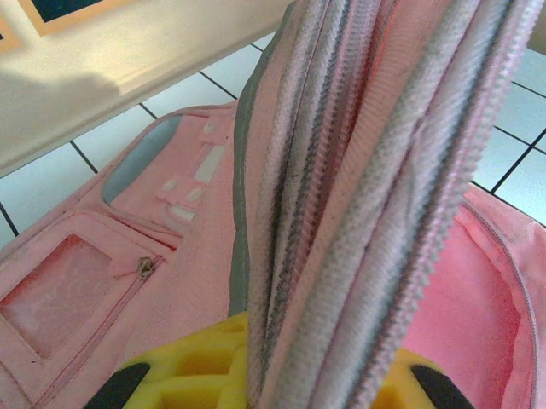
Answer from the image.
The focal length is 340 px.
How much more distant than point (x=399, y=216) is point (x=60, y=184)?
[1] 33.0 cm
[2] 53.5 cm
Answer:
[1] 33.0 cm
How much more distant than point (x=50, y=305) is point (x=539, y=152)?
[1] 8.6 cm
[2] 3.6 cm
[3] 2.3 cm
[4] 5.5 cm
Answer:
[1] 8.6 cm
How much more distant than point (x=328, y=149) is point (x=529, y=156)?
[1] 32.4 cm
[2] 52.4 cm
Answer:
[1] 32.4 cm
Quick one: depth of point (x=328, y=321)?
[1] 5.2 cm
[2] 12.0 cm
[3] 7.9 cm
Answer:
[1] 5.2 cm
